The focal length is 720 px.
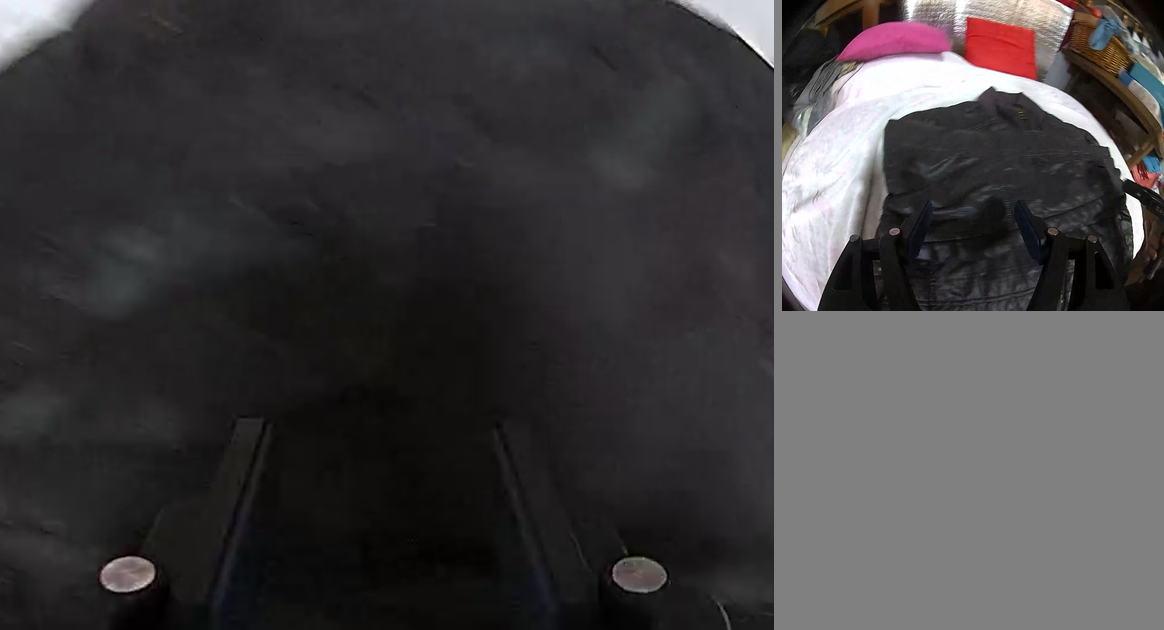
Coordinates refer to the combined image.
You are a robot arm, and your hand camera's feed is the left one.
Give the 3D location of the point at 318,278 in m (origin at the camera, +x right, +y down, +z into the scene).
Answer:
(-0.018, -0.009, 0.188)

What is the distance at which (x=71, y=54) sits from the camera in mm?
336

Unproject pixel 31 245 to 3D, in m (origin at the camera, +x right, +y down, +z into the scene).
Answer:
(-0.120, -0.021, 0.223)

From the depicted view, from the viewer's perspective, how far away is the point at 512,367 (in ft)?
0.545

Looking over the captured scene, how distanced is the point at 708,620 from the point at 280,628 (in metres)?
0.115

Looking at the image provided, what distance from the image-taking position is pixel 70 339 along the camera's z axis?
197mm

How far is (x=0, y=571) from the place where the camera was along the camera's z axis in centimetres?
18.3

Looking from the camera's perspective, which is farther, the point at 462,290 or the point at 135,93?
the point at 135,93

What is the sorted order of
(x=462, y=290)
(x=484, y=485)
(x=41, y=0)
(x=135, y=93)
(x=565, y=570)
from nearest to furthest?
(x=565, y=570) < (x=484, y=485) < (x=462, y=290) < (x=135, y=93) < (x=41, y=0)

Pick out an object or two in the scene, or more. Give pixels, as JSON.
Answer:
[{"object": "jacket", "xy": [312, 170]}]

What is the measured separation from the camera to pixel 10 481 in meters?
0.187

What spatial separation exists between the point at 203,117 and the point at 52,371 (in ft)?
0.402

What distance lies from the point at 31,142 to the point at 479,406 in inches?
9.48

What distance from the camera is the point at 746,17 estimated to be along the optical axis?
10.48 inches

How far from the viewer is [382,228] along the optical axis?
7.60 inches

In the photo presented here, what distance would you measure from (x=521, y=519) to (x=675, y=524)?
61 millimetres

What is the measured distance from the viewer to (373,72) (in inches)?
10.08

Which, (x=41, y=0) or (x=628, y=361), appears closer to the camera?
(x=628, y=361)
